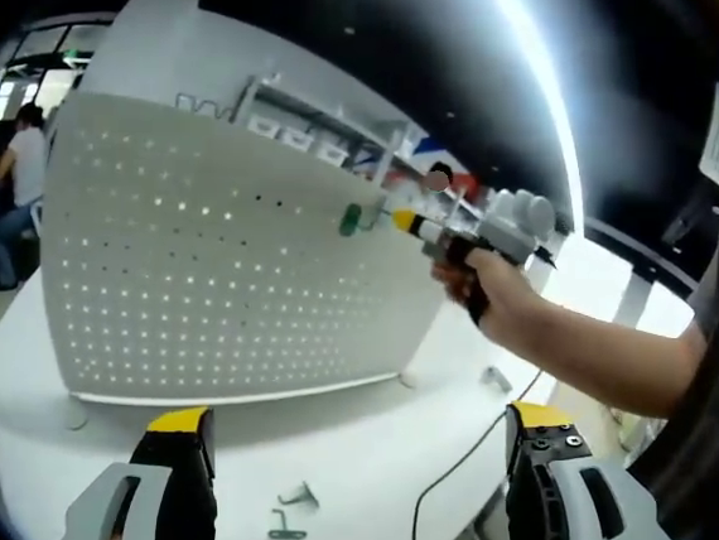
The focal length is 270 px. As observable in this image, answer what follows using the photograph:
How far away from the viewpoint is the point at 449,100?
2581 millimetres

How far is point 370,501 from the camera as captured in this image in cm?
26.7

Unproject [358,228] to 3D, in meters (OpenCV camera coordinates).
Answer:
(-0.001, -0.056, 0.364)

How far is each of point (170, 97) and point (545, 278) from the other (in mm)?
6196

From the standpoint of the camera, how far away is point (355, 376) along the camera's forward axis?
0.52 meters

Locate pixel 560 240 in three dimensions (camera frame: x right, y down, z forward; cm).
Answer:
(399.2, -64.8, 421.5)

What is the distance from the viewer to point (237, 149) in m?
0.23

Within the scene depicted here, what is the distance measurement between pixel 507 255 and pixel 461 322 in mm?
1233

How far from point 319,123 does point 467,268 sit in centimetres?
269.8

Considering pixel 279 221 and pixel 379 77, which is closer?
pixel 279 221

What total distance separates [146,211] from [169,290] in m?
0.09

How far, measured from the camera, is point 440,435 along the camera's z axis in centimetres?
45.5

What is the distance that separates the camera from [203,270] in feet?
0.84

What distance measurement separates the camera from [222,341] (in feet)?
1.00

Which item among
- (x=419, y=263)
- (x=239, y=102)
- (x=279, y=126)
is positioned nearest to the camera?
(x=419, y=263)

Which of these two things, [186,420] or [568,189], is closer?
[186,420]

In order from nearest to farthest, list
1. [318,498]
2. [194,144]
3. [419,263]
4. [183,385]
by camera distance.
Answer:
[194,144] → [318,498] → [183,385] → [419,263]

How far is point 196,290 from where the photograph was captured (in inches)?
10.17

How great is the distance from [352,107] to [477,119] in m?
1.54

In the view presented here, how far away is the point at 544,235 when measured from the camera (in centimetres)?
22.4

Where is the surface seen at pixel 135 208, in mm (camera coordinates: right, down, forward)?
(-211, -62, 184)

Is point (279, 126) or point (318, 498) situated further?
point (279, 126)

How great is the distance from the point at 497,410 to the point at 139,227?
0.86 m
